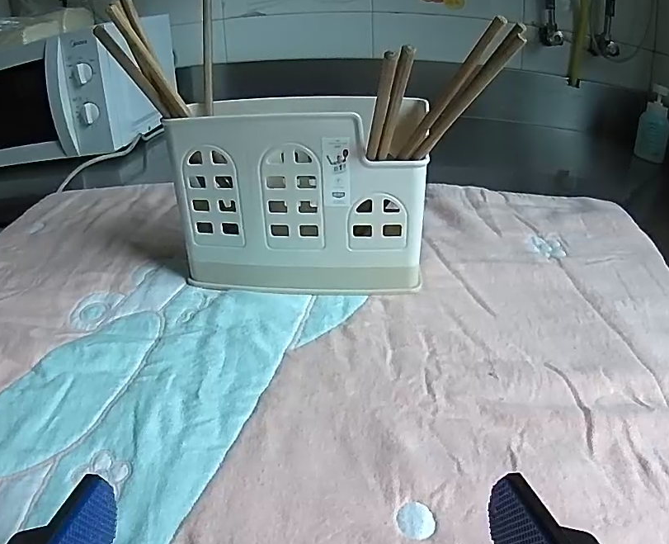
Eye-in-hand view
the distant utensil holder at pixel column 301, row 194 observed depth	0.366 m
shallower of the surface at column 120, row 158 and the surface at column 563, row 35	the surface at column 120, row 158
measured depth of the surface at column 137, row 394	0.303 m
closer to viewer the surface at column 253, row 82 vs the surface at column 375, row 261	the surface at column 375, row 261
